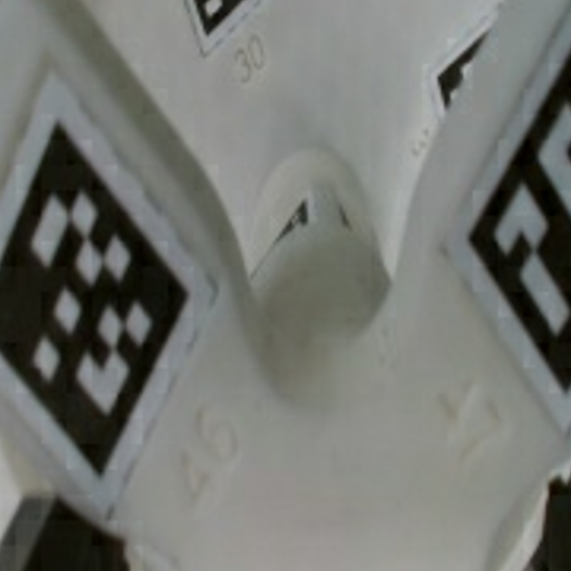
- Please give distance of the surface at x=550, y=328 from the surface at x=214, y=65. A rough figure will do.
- approx. 12 cm
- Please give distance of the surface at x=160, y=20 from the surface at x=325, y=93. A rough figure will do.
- approx. 5 cm
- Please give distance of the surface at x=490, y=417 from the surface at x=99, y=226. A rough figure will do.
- approx. 5 cm
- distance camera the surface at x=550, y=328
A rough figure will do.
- approx. 7 cm
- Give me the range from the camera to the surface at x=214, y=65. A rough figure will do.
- approx. 16 cm
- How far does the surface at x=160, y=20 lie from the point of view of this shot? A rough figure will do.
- approx. 16 cm
